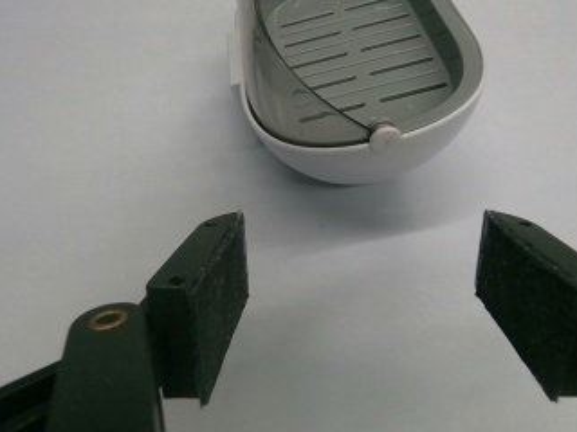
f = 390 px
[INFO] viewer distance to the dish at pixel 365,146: 12 centimetres.
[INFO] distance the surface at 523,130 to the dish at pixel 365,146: 13 centimetres.
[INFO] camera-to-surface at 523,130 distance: 19 centimetres.
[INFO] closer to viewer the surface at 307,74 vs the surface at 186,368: The surface at 186,368.
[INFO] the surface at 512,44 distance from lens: 24 centimetres.
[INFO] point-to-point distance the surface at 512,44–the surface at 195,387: 27 centimetres.
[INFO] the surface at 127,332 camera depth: 6 centimetres.
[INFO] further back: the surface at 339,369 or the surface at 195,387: The surface at 339,369.
